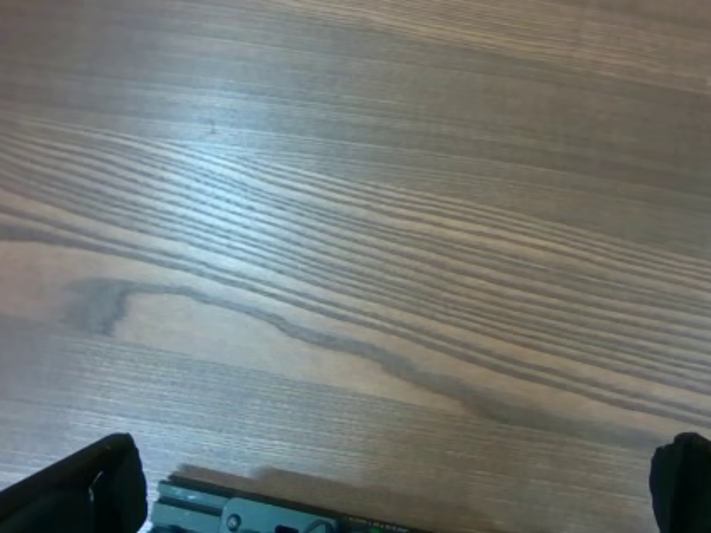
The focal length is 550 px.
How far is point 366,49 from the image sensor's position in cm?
42.0

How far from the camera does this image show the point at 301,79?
0.423 metres

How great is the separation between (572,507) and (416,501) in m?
0.108

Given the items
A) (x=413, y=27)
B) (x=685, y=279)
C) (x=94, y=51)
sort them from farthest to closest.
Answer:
(x=94, y=51) → (x=413, y=27) → (x=685, y=279)

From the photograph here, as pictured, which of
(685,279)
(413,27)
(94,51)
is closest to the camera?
(685,279)

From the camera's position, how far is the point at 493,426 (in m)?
0.375

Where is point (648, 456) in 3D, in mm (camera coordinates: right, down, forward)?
(204, 133, 360)

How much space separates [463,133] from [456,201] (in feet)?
0.174

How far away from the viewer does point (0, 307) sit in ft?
1.407

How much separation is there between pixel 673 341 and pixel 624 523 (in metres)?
0.132

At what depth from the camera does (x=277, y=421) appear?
0.394 metres

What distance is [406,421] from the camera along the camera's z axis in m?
0.383

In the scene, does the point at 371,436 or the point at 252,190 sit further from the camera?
the point at 252,190

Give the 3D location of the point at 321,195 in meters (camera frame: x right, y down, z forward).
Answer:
(-0.024, -0.053, 0.410)

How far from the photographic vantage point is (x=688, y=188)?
378mm

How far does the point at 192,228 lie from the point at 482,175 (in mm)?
219

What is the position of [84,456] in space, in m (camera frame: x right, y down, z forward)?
(-0.041, 0.029, 0.086)

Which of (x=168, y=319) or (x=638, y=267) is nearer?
(x=638, y=267)

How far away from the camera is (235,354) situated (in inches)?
15.89

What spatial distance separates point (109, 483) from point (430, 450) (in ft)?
1.043

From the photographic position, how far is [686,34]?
0.392 metres

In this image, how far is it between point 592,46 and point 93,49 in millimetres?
388

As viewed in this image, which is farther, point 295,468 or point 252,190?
point 252,190
